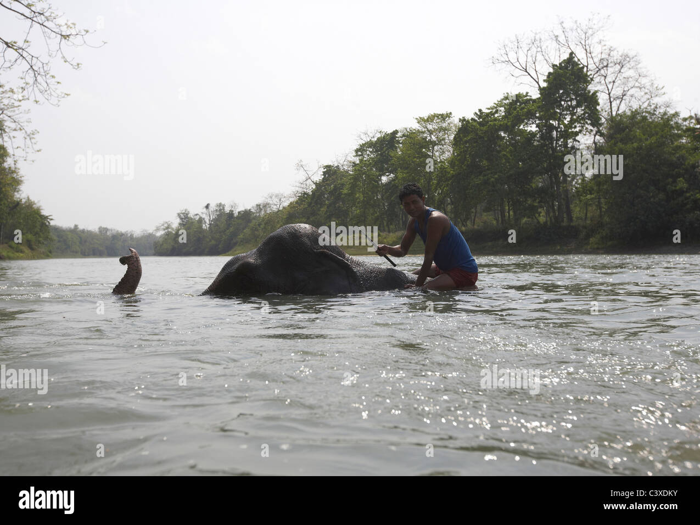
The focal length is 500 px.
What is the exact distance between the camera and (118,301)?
673 centimetres

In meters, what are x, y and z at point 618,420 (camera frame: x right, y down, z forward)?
(1.10, 0.65, 2.07)

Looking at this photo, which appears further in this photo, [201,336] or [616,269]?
[616,269]

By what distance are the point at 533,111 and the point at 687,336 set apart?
3345cm

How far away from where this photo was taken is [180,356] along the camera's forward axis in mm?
3343

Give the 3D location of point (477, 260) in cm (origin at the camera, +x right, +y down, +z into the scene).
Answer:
(584, -11, 2299)

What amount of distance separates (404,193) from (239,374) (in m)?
4.57

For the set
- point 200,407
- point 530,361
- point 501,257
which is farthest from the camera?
point 501,257

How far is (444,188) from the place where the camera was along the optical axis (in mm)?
41155

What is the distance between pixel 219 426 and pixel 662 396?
2005 mm

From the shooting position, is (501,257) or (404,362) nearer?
(404,362)

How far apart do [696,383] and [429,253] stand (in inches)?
183

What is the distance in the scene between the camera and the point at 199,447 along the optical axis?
1.85m

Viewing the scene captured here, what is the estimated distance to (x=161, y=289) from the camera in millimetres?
8714

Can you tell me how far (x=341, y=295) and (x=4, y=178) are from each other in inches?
1743

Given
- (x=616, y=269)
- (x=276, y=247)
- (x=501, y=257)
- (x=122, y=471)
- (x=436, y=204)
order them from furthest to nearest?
(x=436, y=204) > (x=501, y=257) > (x=616, y=269) > (x=276, y=247) > (x=122, y=471)

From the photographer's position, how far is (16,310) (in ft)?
19.4

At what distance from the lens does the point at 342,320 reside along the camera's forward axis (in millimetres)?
4789

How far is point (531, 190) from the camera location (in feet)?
116

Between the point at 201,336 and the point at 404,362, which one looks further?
the point at 201,336

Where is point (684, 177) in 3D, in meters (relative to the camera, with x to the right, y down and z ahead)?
(17.98, -4.56, 27.10)

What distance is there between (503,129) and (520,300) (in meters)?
34.7

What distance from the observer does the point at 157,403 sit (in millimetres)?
2342
